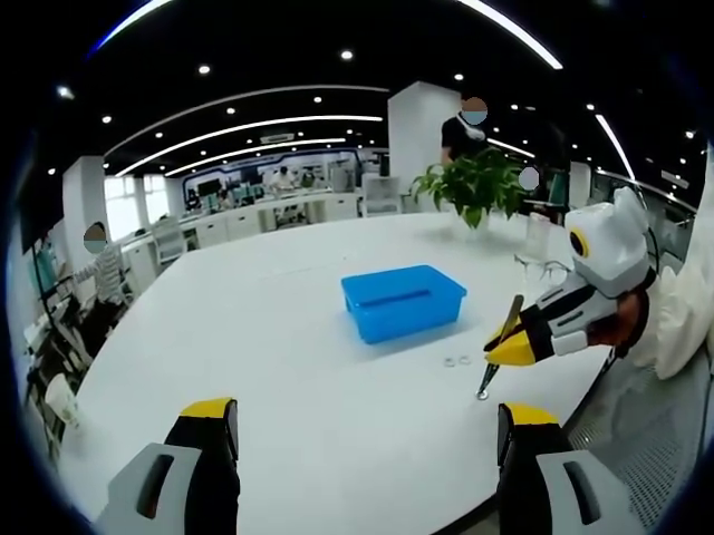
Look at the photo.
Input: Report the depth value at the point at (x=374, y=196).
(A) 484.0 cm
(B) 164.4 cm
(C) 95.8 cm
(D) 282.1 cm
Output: D
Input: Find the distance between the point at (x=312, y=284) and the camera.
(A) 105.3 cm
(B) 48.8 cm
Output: B
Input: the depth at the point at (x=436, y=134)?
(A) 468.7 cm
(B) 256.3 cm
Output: B
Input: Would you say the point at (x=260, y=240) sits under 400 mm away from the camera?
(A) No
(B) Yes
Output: A
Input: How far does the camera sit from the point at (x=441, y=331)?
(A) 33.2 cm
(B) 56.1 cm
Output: A
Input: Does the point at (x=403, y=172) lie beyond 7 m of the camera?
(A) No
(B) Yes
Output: A
